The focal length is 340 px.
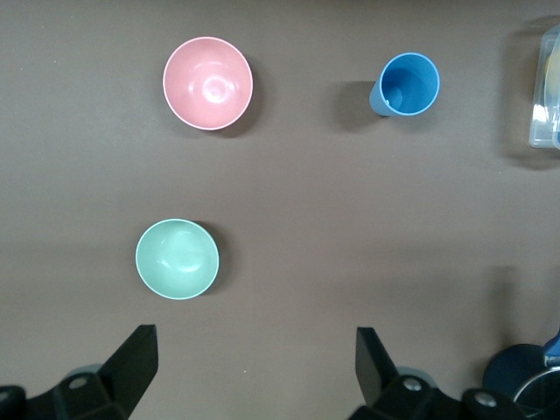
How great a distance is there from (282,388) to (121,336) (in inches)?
12.47

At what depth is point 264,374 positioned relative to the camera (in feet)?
2.080

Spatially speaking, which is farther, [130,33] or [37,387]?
[37,387]

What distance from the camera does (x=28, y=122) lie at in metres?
0.569

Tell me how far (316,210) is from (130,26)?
1.416 feet

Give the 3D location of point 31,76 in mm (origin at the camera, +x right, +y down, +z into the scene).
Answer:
(-418, -224, 558)

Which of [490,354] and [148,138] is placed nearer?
[148,138]

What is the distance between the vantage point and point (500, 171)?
582mm

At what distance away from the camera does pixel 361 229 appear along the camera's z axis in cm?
59.5

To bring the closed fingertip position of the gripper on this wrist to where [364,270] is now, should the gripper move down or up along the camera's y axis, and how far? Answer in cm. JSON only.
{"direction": "down", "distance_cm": 4.7}

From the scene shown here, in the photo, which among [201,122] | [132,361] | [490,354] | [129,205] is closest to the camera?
[132,361]

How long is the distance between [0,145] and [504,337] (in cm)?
96.2

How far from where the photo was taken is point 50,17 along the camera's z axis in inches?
21.49

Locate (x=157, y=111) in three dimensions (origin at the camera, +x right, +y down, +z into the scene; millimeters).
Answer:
(-211, -168, 567)

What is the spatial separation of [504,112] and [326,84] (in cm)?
30.6

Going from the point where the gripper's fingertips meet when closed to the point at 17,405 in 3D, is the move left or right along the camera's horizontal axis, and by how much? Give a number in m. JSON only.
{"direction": "left", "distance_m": 0.066}

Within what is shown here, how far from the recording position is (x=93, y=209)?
0.590m

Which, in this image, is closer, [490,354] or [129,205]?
[129,205]

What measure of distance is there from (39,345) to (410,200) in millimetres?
728

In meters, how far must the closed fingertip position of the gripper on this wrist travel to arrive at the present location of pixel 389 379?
0.070

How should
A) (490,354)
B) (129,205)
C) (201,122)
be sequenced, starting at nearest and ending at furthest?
(201,122), (129,205), (490,354)

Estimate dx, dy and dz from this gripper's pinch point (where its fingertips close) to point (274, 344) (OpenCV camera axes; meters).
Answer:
(-0.004, 0.186, 0.462)

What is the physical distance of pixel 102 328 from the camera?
621 mm

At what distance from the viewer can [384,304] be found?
0.615 m

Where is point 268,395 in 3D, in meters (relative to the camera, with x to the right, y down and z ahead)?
(-0.027, 0.351, 0.640)

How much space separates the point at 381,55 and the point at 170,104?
0.350 metres

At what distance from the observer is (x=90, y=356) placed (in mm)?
628
